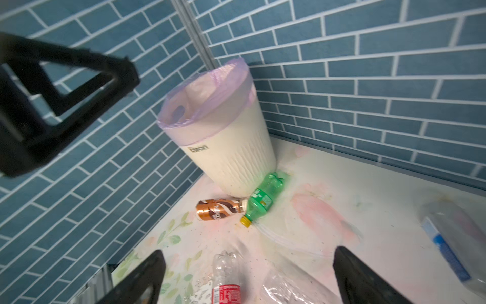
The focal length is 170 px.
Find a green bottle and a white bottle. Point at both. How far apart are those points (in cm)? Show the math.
Green bottle: pixel (265, 193), depth: about 46.3 cm
White bottle: pixel (226, 276), depth: about 37.6 cm
Gap in the image plane: about 18.0 cm
Depth gap = 46.3 - 37.6 = 8.7 cm
Total distance = sqrt(gap in the image plane^2 + depth gap^2) = sqrt(18.0^2 + 8.7^2) = 20.0 cm
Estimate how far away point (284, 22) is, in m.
0.39
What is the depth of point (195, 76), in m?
0.53
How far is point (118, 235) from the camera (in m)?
0.62
